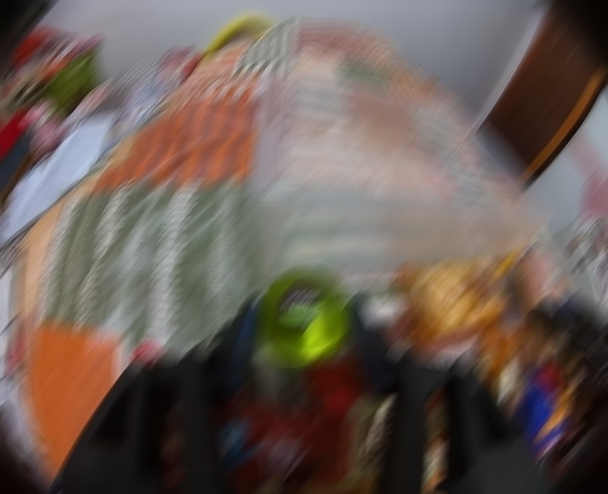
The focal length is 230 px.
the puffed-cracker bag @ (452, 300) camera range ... 114 mm
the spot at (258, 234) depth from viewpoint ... 103 mm
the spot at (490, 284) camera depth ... 125 mm
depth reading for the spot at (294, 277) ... 108 mm
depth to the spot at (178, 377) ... 62 mm
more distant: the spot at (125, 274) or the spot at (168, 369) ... the spot at (125, 274)
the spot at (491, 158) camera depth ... 187 mm
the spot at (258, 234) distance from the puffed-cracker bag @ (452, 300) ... 114 mm
